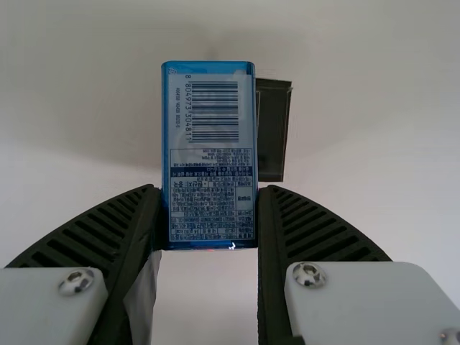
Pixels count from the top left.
(1) A slot cut to match the width of the barcode is used for the blue box at column 210, row 126. Is the slot too wide or too narrow for it?
Solution: too narrow
(2) Could the robot's hand less easily wrap fully around the blue box at column 210, row 126 than around the barcode?
Solution: yes
